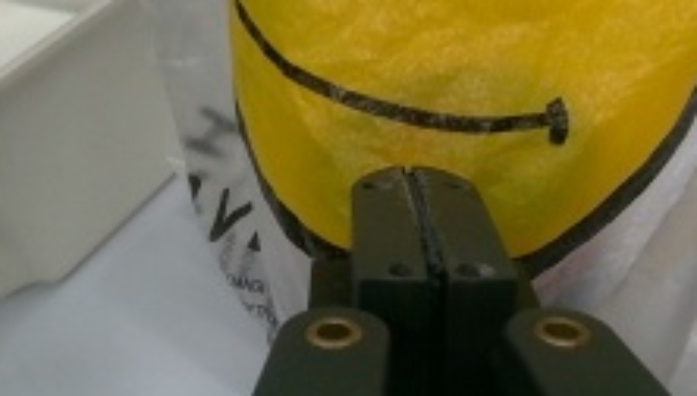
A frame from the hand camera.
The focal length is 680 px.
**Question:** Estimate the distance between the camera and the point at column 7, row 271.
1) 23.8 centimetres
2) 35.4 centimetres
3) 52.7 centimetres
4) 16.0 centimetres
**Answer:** 1

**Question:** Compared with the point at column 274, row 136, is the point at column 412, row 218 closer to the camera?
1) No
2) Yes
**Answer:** 2

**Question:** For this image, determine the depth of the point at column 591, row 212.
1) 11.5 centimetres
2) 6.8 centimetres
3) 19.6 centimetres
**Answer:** 1

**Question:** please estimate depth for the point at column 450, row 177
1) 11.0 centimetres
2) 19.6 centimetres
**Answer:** 1

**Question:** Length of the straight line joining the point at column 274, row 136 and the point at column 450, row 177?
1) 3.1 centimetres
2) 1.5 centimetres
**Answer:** 1

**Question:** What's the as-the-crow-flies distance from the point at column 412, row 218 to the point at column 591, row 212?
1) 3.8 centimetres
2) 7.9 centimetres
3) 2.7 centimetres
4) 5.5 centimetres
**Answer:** 1

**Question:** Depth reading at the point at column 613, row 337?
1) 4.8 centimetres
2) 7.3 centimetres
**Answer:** 2

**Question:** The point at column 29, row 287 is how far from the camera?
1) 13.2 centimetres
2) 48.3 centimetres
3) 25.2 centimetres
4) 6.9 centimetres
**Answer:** 3

